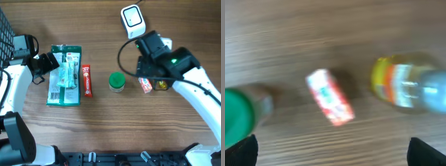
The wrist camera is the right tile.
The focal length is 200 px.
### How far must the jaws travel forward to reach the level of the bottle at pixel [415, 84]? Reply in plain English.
I'd say 6.3 cm.

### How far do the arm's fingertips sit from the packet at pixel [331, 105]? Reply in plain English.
15.2 cm in a straight line.

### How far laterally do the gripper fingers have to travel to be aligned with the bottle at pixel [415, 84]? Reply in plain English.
Best guess: 6.5 cm to the right.

